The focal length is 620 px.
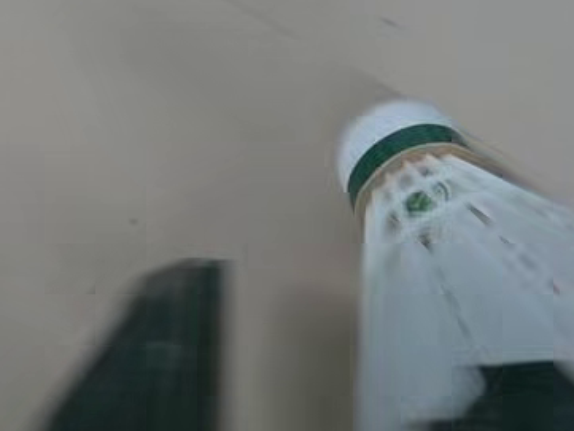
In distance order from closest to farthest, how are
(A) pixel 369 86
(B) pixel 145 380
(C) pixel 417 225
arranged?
1. (B) pixel 145 380
2. (C) pixel 417 225
3. (A) pixel 369 86

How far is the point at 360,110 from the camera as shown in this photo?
0.14 m

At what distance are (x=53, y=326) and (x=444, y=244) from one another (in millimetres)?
68

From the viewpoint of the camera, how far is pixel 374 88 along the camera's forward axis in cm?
14.1

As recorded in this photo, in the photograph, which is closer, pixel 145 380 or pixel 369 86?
pixel 145 380

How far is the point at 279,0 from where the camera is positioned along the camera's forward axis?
156mm

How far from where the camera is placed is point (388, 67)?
5.69 inches

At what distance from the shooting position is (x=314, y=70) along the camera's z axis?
14.3cm

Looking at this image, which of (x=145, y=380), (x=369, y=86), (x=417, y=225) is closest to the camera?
(x=145, y=380)

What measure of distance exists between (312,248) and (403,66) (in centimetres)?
5.4

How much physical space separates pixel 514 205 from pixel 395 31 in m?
0.06

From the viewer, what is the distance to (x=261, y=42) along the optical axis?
5.82 inches

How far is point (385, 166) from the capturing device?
0.11 meters

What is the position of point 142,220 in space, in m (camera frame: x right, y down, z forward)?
(-0.028, 0.001, 0.119)

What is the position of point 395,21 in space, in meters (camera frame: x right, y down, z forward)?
(0.026, -0.047, 0.153)

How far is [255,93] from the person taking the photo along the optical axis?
13.9 centimetres

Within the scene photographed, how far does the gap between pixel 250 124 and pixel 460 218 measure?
51 millimetres

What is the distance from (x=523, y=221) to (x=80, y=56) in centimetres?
10.3

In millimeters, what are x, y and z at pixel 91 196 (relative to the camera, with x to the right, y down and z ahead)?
(-39, -4, 122)

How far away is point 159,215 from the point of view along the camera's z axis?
120 millimetres

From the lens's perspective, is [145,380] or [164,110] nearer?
[145,380]

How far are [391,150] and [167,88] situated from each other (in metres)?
0.05
